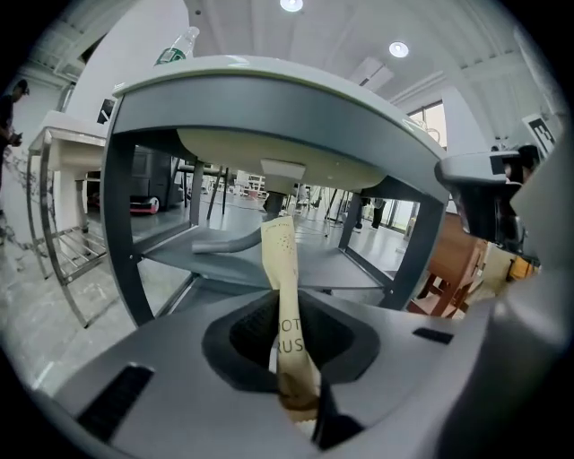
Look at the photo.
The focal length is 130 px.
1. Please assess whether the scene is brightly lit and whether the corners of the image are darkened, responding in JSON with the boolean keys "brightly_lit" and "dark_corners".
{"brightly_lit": true, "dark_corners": true}
2. Between the surface at x=361, y=122 and the grey shelf at x=332, y=264, what's closest to the camera?
It looks like the surface at x=361, y=122 is nearer.
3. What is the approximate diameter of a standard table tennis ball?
A standard table tennis ball is approximately 40 millimetres in diameter.
4. How far is the surface at x=178, y=171 beyond the surface at x=237, y=275 as seen from the camera? Use mm.
My estimate is 751 millimetres.
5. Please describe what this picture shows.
The picture shows a wide-angle view from a gripper in a bright indoor space, with a grey-framed table ahead and other furniture in the surroundings.
6. Quick one: the surface at x=211, y=236 nearer the lens than the surface at x=333, y=123? Yes or no?
no
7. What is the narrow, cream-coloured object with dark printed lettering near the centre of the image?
It is a slender packet that appears to be made of paper.
